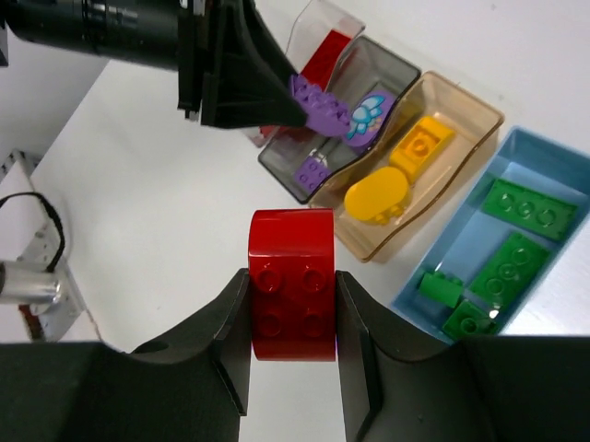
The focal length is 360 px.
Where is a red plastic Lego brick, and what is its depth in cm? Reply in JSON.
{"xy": [291, 241], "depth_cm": 13.2}
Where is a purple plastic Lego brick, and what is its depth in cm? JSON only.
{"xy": [328, 119], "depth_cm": 31.3}
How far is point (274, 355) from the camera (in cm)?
13.4
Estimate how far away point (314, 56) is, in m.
0.418
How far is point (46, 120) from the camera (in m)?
0.746
